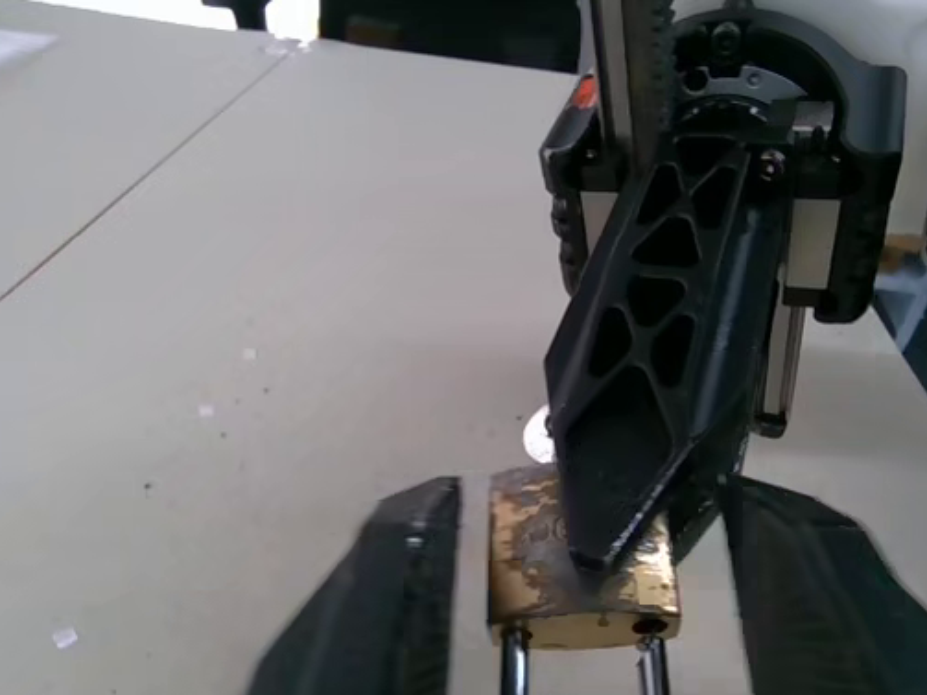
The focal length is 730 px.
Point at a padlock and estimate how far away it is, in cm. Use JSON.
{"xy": [548, 603], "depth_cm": 9.5}
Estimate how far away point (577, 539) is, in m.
0.086
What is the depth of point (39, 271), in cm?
29.5
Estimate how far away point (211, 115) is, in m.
0.451
